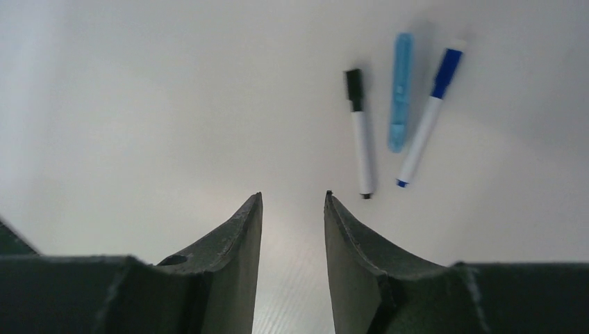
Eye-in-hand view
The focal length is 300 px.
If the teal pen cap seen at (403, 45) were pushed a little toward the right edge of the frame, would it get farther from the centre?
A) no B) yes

B

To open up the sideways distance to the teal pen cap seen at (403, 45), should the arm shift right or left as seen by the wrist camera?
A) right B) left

B

